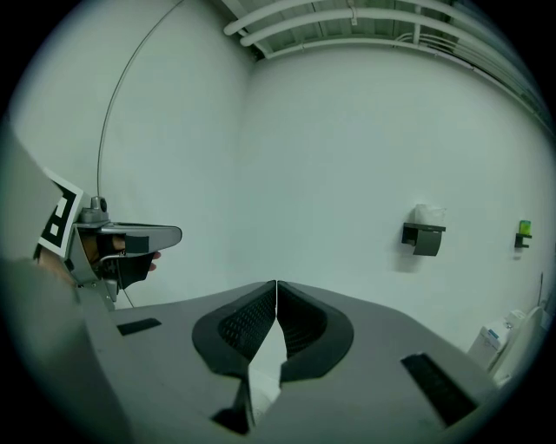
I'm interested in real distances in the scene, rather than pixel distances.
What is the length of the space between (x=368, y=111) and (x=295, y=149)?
0.473 m

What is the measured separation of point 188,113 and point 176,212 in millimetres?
520

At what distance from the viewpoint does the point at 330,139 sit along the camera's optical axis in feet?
1.997

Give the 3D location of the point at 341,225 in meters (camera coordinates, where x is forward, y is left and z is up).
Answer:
(0.606, -0.309, -0.036)

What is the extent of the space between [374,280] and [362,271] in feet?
0.273

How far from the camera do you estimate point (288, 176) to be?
27.75 inches

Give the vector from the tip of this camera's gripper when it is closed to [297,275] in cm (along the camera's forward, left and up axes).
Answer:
(59.0, -11.2, -26.5)

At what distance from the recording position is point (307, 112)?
64.7 centimetres

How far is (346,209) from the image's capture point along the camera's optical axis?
59.6 centimetres

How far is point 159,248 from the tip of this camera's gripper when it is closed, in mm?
135

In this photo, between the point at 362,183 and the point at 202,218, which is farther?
the point at 202,218

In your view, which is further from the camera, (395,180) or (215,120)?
(215,120)

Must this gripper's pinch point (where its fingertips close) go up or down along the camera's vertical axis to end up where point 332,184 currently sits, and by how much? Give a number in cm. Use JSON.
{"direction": "up", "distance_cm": 22.4}

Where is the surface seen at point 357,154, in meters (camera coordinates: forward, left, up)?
(0.561, -0.392, 0.318)

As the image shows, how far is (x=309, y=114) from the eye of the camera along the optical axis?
642mm

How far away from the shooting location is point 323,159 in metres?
0.629

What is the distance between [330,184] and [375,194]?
0.226 meters

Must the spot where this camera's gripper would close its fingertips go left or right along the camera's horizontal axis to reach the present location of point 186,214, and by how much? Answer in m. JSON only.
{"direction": "left", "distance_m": 0.457}

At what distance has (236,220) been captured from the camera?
0.849m

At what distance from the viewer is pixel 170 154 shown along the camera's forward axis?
0.468m

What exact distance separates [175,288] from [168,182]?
0.522 meters

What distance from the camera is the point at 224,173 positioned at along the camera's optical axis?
787 millimetres

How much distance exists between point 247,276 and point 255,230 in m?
0.327

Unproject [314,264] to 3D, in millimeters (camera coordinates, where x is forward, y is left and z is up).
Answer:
(661, -187, -241)
